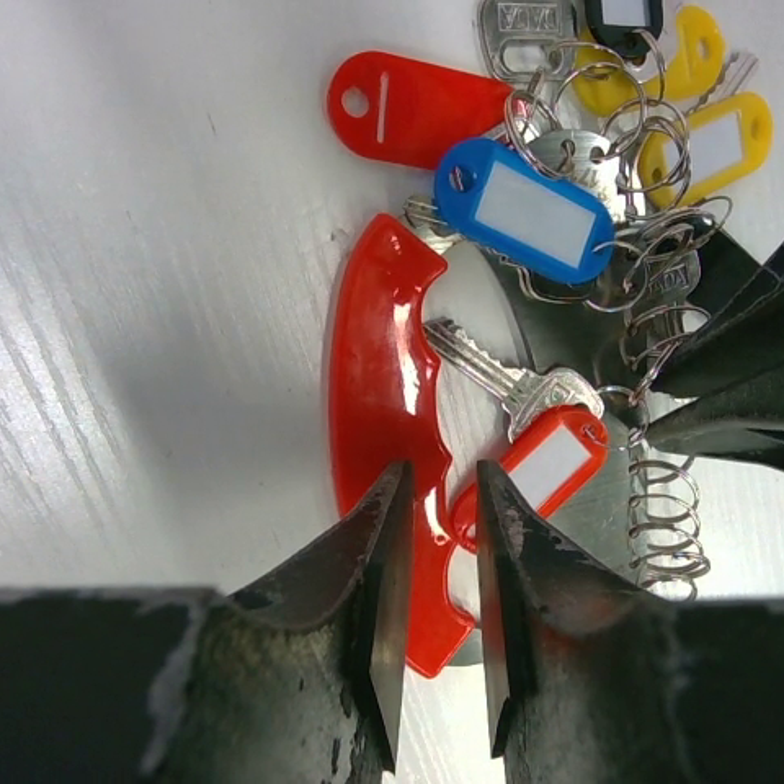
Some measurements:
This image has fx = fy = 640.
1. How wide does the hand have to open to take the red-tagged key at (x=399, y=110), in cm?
My estimate is 2.2cm.
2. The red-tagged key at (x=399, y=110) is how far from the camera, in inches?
It's about 5.5in away.
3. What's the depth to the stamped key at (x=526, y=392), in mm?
The stamped key at (x=526, y=392) sits about 163mm away.
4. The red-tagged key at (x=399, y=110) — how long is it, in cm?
About 3.6cm.
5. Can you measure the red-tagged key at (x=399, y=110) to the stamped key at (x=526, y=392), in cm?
Just about 7.3cm.
